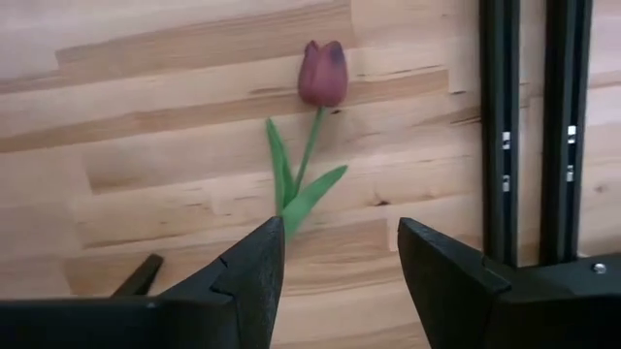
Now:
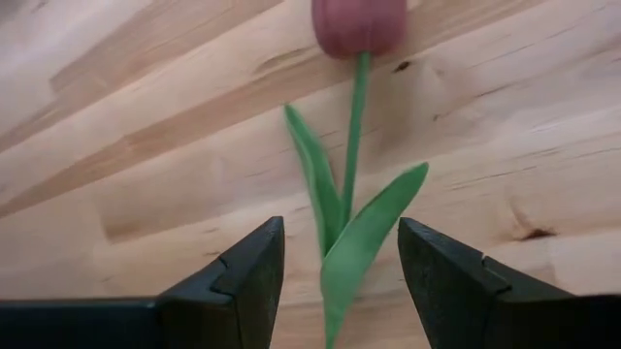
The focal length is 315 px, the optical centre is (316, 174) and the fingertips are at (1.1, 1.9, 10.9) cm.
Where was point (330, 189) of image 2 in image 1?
[286, 171]
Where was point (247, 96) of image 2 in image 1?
[240, 107]
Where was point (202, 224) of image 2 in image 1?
[188, 184]
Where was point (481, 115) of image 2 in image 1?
[368, 144]
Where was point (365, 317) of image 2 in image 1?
[292, 246]
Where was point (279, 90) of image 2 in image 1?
[263, 108]
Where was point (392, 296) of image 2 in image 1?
[310, 233]
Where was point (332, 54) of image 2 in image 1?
[306, 102]
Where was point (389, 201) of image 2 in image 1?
[324, 182]
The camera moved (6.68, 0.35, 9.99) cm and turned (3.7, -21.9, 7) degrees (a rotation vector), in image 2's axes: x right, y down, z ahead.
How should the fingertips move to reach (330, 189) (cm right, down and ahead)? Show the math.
Match in image 1: (286, 171)
Lens distortion: small
Without the rotation = (286, 171) rotated by (-3.7, 21.9, -7) degrees = (410, 188)
Shift in x = 410 - 330 = 80 px
Pixels from centre = 410 - 316 = 94 px
Depth = (focal length × move right - pixels from centre × move ahead) / shift = (315 × 6.68 - 94 × 9.99) / 80 = (2104.2 - 939.06) / 80 = 1165.14 / 80 = 14.6 cm
Right of the camera = (x - centre x) × depth / focal length = (330 - 316) × 14.6 / 315 = 0.6 cm
Down from the camera = (y - centre y) × depth / focal length = (189 - 174) × 14.6 / 315 = 0.7 cm
From the fingertips = (right, down, depth) - fingertips = (0.6, 0.7, 14.6) - (1.1, 1.9, 10.9) = (-0.5, -1.2, 3.7) cm
Between the fingers? no
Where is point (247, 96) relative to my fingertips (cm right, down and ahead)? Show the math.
Match in image 1: (240, 107)
Lens distortion: small
Without the rotation = (240, 107) rotated by (-3.7, 21.9, -7) degrees = (356, 132)
Shift in x = 356 - 247 = 109 px
Pixels from centre = 356 - 316 = 40 px
Depth = (focal length × move right - pixels from centre × move ahead) / shift = (315 × 6.68 - 40 × 9.99) / 109 = (2104.2 - 399.6) / 109 = 1704.6 / 109 = 15.6 cm
Right of the camera = (x - centre x) × depth / focal length = (247 - 316) × 15.6 / 315 = -3.4 cm
Down from the camera = (y - centre y) × depth / focal length = (96 - 174) × 15.6 / 315 = -3.9 cm
From the fingertips = (right, down, depth) - fingertips = (-3.4, -3.9, 15.6) - (1.1, 1.9, 10.9) = (-4.5, -5.8, 4.7) cm
Between the fingers? no
